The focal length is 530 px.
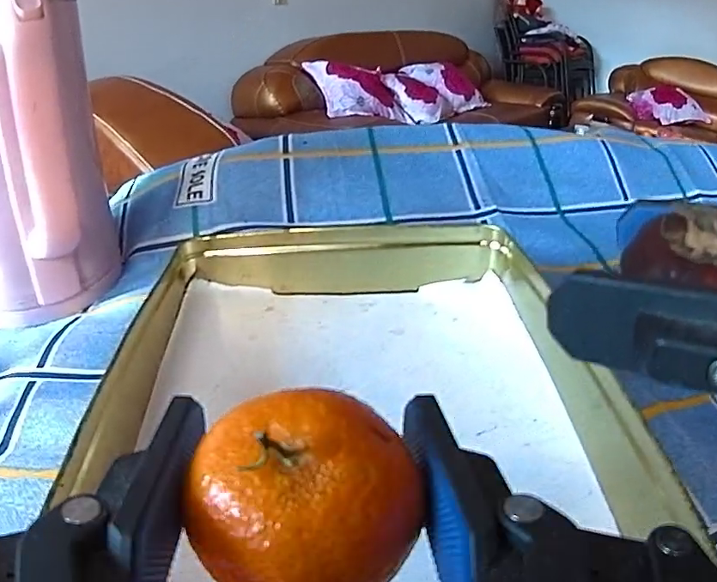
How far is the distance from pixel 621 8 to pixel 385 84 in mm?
2505

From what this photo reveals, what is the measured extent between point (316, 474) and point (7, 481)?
191 millimetres

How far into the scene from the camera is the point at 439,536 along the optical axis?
0.09m

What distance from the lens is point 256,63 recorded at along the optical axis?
264.9 cm

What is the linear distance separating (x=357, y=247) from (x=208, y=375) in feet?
0.39

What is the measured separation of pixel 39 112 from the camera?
222mm

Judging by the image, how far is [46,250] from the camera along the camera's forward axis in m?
0.26

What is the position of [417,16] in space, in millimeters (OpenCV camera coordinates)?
(466, -1955, 3390)

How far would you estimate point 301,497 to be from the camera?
0.268ft

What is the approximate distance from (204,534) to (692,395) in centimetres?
26.0

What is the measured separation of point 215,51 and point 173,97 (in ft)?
4.63

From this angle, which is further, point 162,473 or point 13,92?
point 13,92

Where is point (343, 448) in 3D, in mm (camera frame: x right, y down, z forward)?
(-2, 27, 89)

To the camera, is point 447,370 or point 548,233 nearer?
point 447,370

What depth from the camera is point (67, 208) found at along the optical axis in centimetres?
25.3

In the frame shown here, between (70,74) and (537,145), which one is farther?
(537,145)

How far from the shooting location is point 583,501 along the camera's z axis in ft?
0.60

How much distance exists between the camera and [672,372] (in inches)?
3.04

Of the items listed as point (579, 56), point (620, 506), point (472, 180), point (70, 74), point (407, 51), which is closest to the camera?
point (620, 506)

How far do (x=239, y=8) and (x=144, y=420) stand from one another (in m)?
2.78

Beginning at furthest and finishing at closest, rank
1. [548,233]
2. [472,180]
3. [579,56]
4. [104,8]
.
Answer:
[579,56], [104,8], [472,180], [548,233]

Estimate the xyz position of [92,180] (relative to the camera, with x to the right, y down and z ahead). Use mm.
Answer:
(-184, -77, 326)

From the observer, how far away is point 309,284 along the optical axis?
0.32 metres
